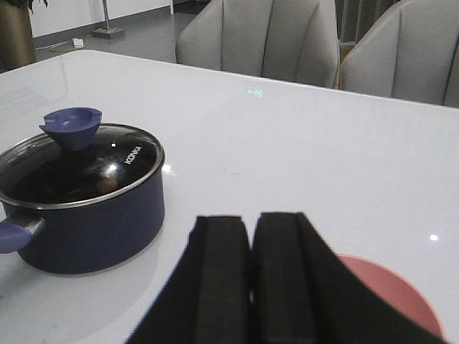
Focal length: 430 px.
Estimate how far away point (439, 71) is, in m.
1.07
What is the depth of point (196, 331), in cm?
7.2
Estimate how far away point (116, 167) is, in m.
0.43
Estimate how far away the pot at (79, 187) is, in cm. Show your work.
Physical span ≈ 16.7 cm
Opposite edges: (56, 272), (86, 107)
Span in pixels = √((86 − 56)² + (272 − 107)²) = 168 px
Depth = focal length × physical span / span in pixels = 430 × 16.7 / 168 = 42.7 cm
